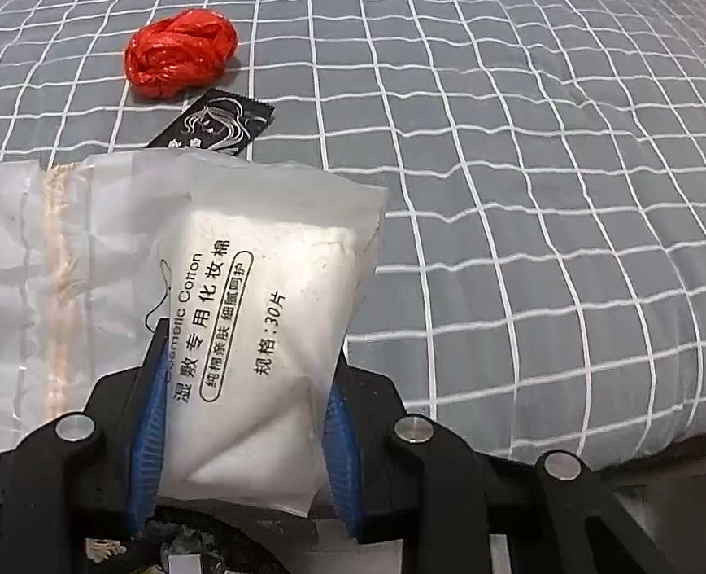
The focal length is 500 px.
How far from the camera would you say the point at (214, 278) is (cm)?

10.0

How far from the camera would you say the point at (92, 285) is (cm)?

10.8

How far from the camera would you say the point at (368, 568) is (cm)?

65.0

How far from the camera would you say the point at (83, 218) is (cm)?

10.9

